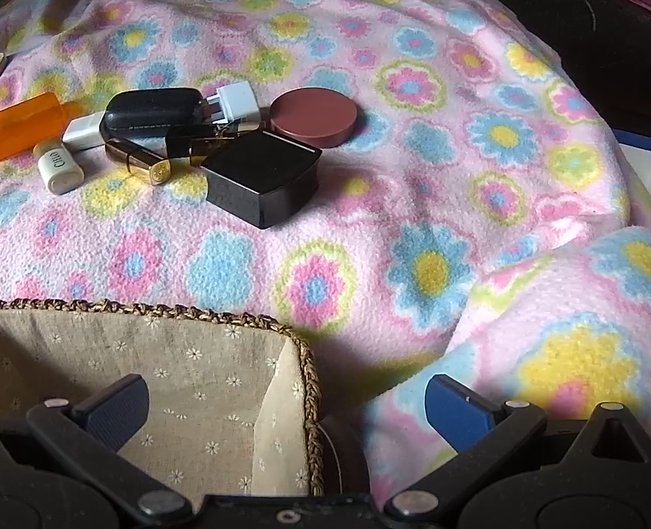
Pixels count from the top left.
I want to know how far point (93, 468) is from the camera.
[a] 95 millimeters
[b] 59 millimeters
[b] 59 millimeters
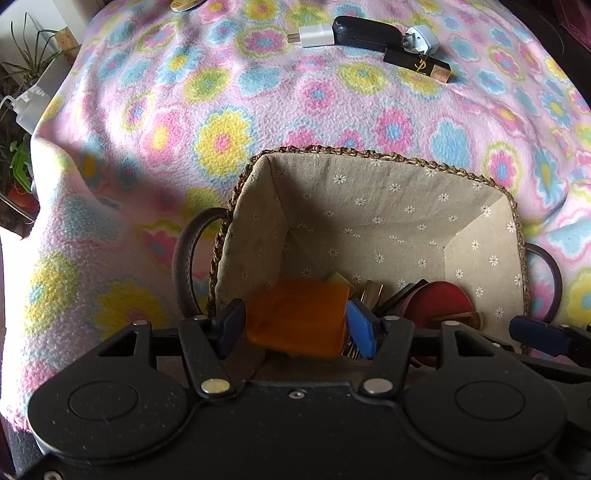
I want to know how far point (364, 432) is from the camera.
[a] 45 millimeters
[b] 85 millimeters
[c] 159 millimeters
[a] 45 millimeters
